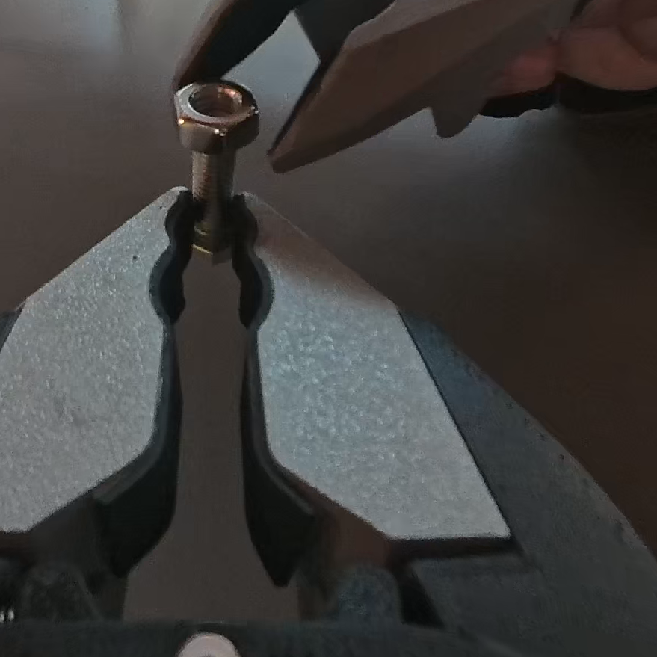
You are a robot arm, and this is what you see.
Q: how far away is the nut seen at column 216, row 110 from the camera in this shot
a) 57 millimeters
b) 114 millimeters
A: b)
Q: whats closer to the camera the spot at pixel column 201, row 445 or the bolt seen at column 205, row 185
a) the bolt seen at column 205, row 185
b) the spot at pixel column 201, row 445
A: a)
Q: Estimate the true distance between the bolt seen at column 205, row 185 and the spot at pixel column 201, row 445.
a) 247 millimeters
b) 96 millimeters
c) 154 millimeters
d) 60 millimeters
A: b)
